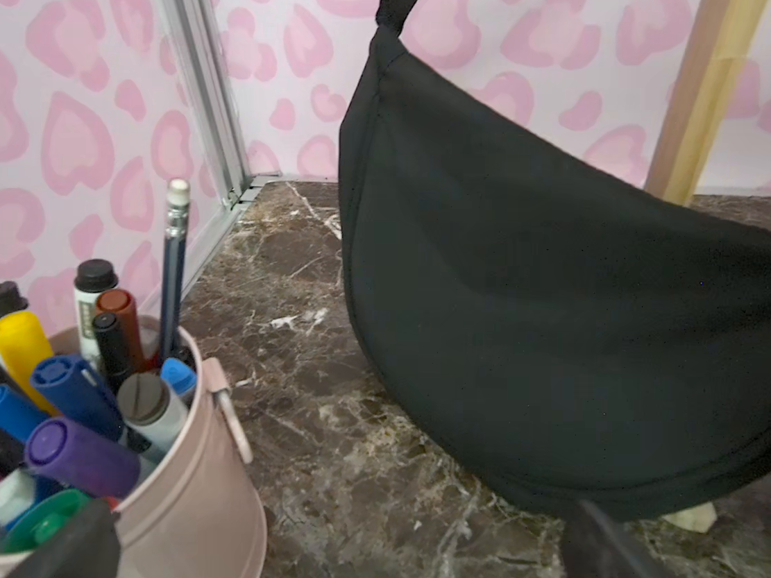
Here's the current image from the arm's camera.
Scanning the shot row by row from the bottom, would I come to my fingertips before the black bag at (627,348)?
Yes.

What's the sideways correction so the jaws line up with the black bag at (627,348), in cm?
13.1 cm right.

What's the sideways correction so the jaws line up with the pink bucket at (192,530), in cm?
5.2 cm left.

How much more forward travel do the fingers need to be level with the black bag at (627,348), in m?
About 0.108 m.

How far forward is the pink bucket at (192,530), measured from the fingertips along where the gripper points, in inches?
About 1.8 in.

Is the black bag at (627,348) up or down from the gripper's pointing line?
Down.

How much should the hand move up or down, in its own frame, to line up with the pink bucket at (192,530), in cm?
6.9 cm down.

